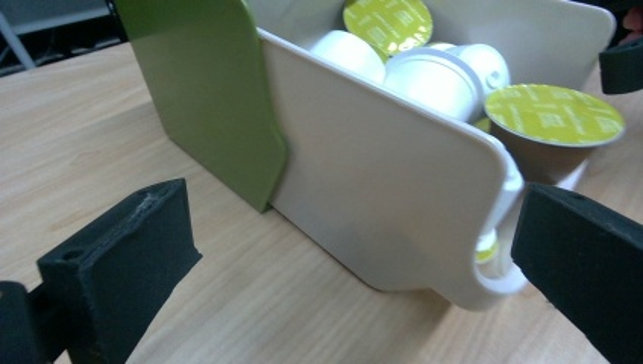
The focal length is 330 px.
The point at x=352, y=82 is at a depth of 10 centimeters.
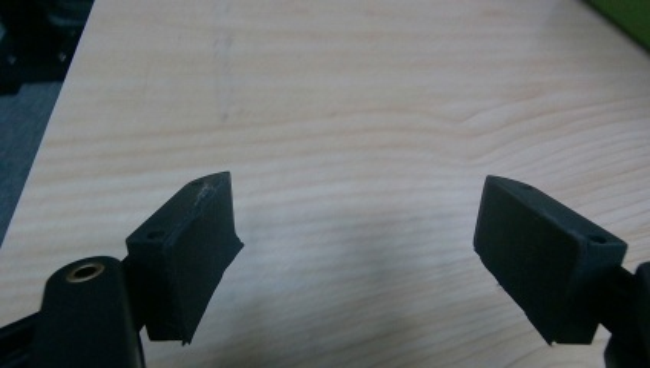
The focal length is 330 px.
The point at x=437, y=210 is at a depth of 14 centimeters.
